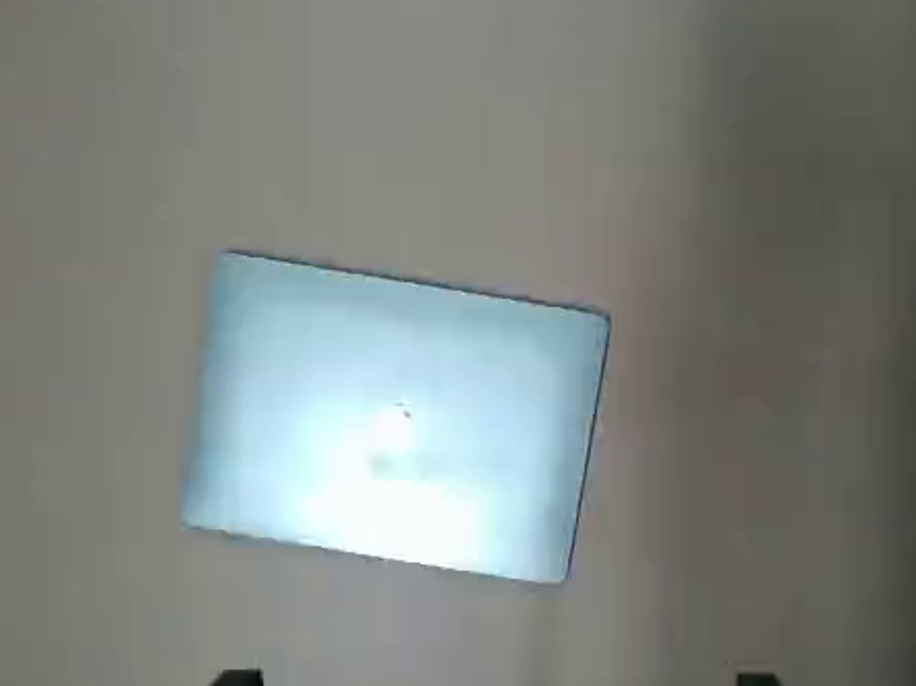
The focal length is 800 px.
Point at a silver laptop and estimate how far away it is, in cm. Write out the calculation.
Position in the image: (390, 419)
Edge pixels: (200, 387), (588, 451)
Span in the image = √((588 - 200)² + (451 - 387)²) = 393 px
Actual span ≈ 30.5 cm
Depth = focal length × actual span / span in the image = 800 × 30.5 / 393 = 62.1 cm
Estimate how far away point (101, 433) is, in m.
0.620
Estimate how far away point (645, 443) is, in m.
0.626
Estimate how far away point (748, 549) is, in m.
0.633
